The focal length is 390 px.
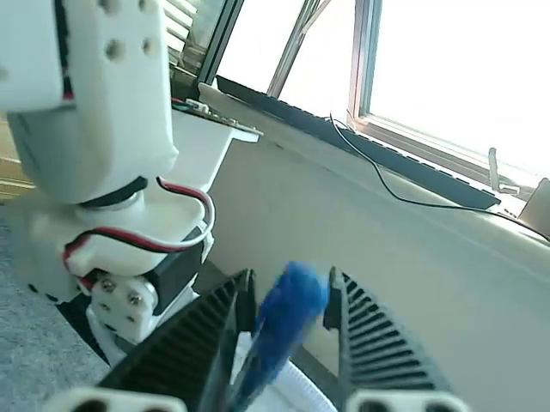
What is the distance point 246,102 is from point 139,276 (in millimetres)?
497

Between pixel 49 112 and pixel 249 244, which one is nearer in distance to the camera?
pixel 49 112

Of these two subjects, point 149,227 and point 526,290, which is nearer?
point 149,227

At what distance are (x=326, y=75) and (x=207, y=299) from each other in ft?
2.78

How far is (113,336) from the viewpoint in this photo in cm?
15.4

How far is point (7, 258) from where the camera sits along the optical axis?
453 millimetres

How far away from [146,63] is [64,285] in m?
0.09

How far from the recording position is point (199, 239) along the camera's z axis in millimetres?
148

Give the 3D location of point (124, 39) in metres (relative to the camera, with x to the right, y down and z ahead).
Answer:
(-0.041, -0.043, 0.099)

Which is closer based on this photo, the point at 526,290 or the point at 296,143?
the point at 526,290

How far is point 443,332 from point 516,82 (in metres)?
0.53

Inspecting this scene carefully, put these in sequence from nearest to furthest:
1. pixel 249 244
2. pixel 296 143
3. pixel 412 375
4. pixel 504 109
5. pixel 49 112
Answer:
pixel 412 375, pixel 49 112, pixel 296 143, pixel 249 244, pixel 504 109

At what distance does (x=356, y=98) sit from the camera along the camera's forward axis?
0.93 metres

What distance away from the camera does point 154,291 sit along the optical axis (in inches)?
5.41

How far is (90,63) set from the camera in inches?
3.82

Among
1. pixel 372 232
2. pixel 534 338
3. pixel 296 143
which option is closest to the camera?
pixel 534 338

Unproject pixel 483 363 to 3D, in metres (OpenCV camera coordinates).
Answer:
(0.204, 0.162, 0.399)

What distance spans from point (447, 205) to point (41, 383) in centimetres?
40.6

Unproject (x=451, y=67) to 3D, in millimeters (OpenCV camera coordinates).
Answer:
(335, -280, 783)

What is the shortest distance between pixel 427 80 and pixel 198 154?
0.78 metres

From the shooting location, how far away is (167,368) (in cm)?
8.3

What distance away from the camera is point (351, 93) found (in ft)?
3.04

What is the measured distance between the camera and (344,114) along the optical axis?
0.96 m
